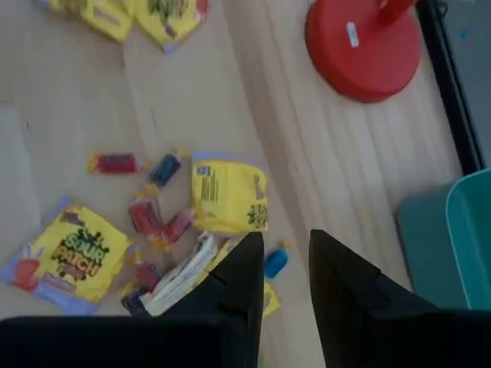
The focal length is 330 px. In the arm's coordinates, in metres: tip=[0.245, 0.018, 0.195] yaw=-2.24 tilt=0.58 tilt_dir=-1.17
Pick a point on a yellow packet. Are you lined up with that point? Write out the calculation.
Yellow packet: at (228, 180)
Going straight down, the gripper lands at: (191, 236)
Error right in the image ≈ 0.033 m
Error up in the image ≈ 0.052 m
Image right, in the arm's axes = (cos(yaw), sin(yaw)) = (cos(-2.24), sin(-2.24)) = (-0.620, -0.784)
Image up, in the arm's axes = (-sin(yaw), cos(yaw)) = (0.784, -0.620)
Move = error right * image right + error up * image up = 0.033 * (-0.620, -0.784) + 0.052 * (0.784, -0.620) = (0.020, -0.058) m
Goal = tip + move = (0.245, 0.018) + (0.020, -0.058) = (0.265, -0.040) m
Distance to move = sqrt(0.020^2 + (-0.058)^2) = 0.061 m
Lined up (within 0.02 m)? 0.061 >= 0.02, so no
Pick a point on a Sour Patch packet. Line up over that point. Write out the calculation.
Sour Patch packet: at (64, 266)
Going straight down, the gripper lands at: (191, 236)
Error right in the image ≈ -0.099 m
Error up in the image ≈ -0.023 m
Image right, in the arm's axes = (cos(yaw), sin(yaw)) = (cos(-2.24), sin(-2.24)) = (-0.620, -0.784)
Image up, in the arm's axes = (-sin(yaw), cos(yaw)) = (0.784, -0.620)
Move = error right * image right + error up * image up = -0.099 * (-0.620, -0.784) + (-0.023) * (0.784, -0.620) = (0.043, 0.092) m
Goal = tip + move = (0.245, 0.018) + (0.043, 0.092) = (0.288, 0.110) m
Distance to move = sqrt(0.043^2 + 0.092^2) = 0.102 m
Lined up before the move (within 0.02 m)? 0.102 >= 0.02, so no
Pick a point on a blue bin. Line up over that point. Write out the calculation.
Blue bin: at (460, 234)
Going straight down, the gripper lands at: (191, 236)
Error right in the image ≈ 0.339 m
Error up in the image ≈ 0.002 m
Image right, in the arm's axes = (cos(yaw), sin(yaw)) = (cos(-2.24), sin(-2.24)) = (-0.620, -0.784)
Image up, in the arm's axes = (-sin(yaw), cos(yaw)) = (0.784, -0.620)
Move = error right * image right + error up * image up = 0.339 * (-0.620, -0.784) + 0.002 * (0.784, -0.620) = (-0.209, -0.267) m
Goal = tip + move = (0.245, 0.018) + (-0.209, -0.267) = (0.036, -0.249) m
Distance to move = sqrt((-0.209)^2 + (-0.267)^2) = 0.339 m
Lined up before the move (within 0.02 m)? 0.339 >= 0.02, so no
